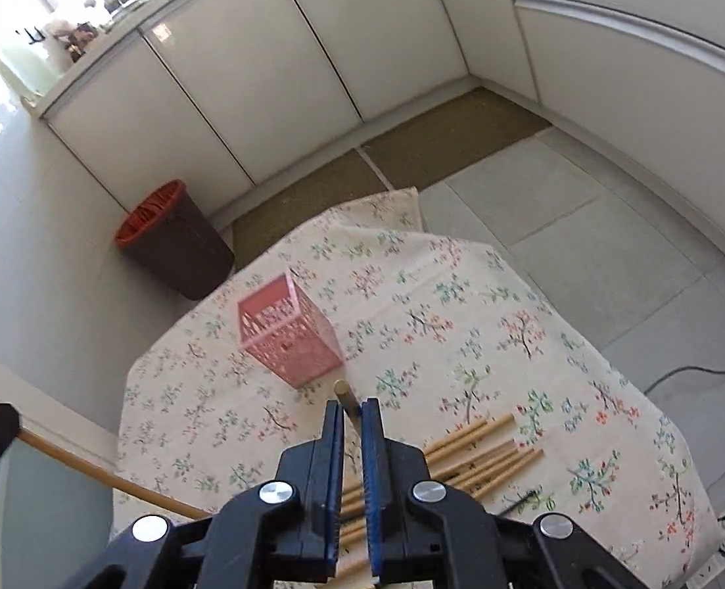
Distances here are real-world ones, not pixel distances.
- direct distance the spot at pixel (223, 218)–the spot at pixel (298, 258): 0.846 m.
- the spot at pixel (383, 167) z-depth: 1.166 m.
- depth order the spot at pixel (298, 258) vs the spot at pixel (474, 258) - farther: The spot at pixel (298, 258).
- distance to the spot at pixel (223, 218) minus distance to the spot at pixel (203, 114): 0.271 m.
- depth of the spot at pixel (570, 439): 0.298 m.
- depth to the spot at pixel (131, 20): 0.776 m.
